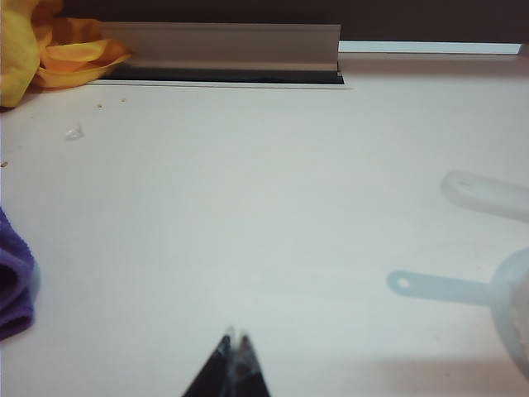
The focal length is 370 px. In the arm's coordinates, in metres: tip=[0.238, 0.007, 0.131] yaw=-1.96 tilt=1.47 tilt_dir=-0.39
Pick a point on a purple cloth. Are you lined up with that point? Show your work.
Purple cloth: pixel (17, 262)
Going straight down, the gripper lands: below the picture
Error right in the picture ~ -0.153 m
Error up in the picture ~ 0.113 m
Picture right, in the arm's axes = (cos(yaw), sin(yaw)) = (cos(-1.96), sin(-1.96)) = (-0.379, -0.925)
Picture up, in the arm's axes = (-sin(yaw), cos(yaw)) = (0.925, -0.379)
Move = error right * picture right + error up * picture up = -0.153 * (-0.379, -0.925) + 0.113 * (0.925, -0.379) = (0.163, 0.099) m
New position = tip + move = (0.238, 0.007) + (0.163, 0.099) = (0.401, 0.106) m
Length of the move = sqrt(0.163**2 + 0.099**2) = 0.191 m
Lined up (within 0.02 m)? 0.191 >= 0.02, so no
